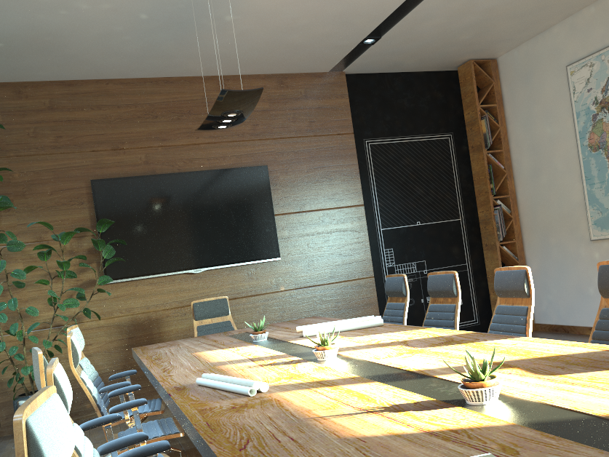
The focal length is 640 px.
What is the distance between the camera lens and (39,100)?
284 inches

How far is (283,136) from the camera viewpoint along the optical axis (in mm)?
8064

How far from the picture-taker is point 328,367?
3.24 metres

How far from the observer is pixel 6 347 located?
687cm

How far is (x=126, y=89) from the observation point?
296 inches

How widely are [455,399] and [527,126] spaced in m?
6.80

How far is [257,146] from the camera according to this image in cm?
794

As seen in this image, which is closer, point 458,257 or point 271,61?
point 271,61

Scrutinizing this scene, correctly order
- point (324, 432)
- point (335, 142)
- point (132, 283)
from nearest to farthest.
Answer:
point (324, 432)
point (132, 283)
point (335, 142)

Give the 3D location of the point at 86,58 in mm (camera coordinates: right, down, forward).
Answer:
(-2214, -1721, 6750)

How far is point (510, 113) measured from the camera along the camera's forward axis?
8596 mm

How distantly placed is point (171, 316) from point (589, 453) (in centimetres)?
636

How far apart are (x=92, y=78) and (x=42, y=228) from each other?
1756mm

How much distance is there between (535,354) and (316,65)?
19.2 feet

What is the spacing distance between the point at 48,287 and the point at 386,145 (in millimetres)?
4510

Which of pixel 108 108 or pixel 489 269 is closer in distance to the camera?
pixel 108 108

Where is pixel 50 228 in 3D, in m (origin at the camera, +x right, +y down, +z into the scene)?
(-2.52, 0.01, 6.52)

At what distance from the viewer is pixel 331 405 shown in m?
2.38

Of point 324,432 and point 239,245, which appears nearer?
point 324,432

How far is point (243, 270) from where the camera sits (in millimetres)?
7742

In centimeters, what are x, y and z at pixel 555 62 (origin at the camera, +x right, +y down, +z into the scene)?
(300, -199, 770)

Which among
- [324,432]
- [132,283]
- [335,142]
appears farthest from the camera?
[335,142]

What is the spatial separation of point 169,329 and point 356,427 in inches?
223
